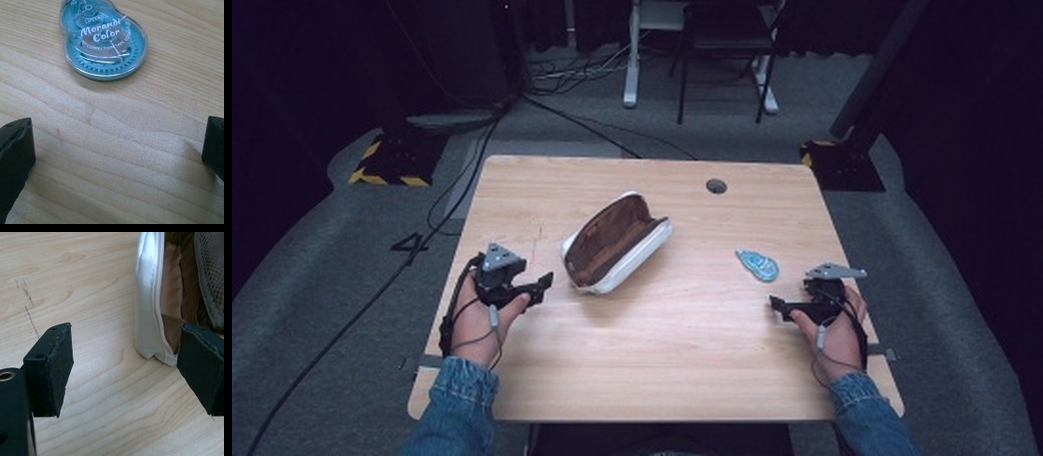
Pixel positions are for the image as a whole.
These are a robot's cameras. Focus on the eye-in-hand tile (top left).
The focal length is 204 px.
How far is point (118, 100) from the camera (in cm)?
11.7
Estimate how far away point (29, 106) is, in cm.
11.5
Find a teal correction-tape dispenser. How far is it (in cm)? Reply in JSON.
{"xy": [105, 40], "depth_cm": 12.1}
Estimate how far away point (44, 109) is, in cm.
11.4
